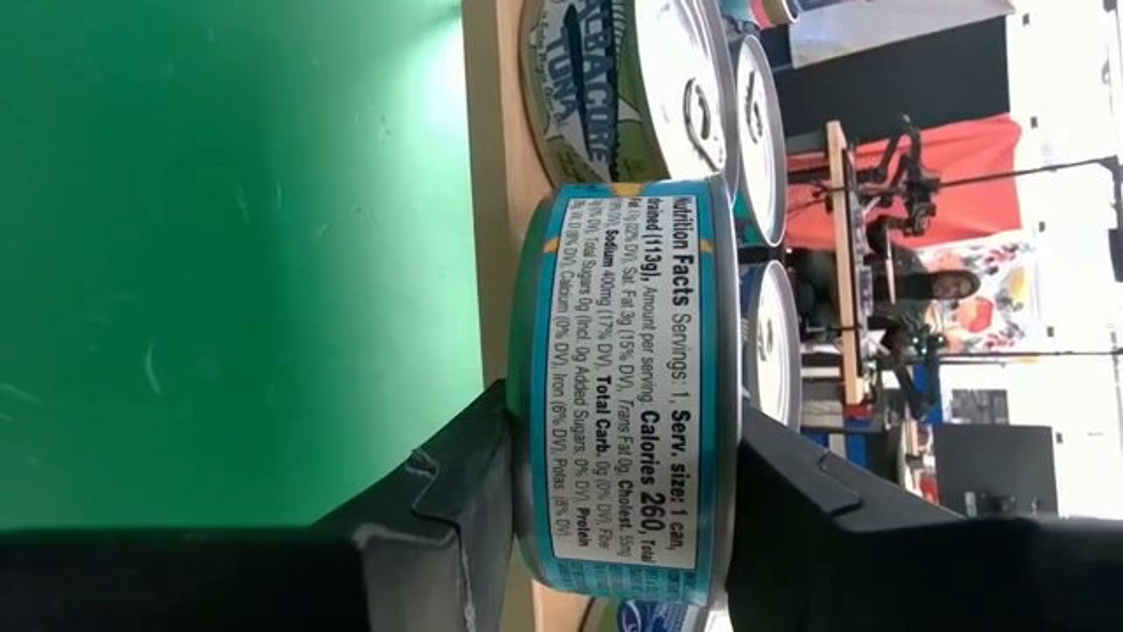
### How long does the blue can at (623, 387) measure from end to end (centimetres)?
About 6.8 cm.

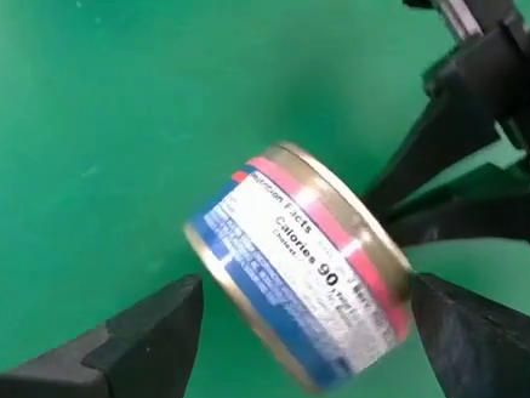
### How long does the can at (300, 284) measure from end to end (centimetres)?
About 6.9 cm.

